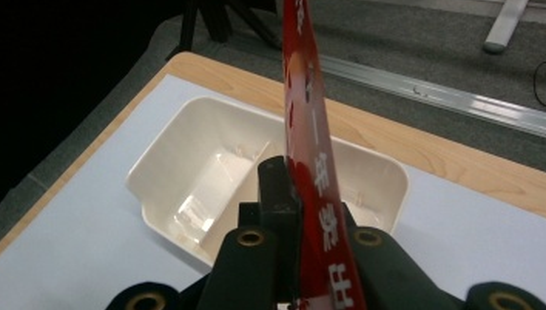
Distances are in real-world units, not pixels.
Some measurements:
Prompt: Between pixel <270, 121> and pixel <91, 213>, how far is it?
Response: About 10.4 in.

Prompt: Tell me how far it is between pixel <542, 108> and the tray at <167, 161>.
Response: About 49.7 in.

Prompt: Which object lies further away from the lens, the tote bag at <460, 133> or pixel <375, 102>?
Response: Not in this picture.

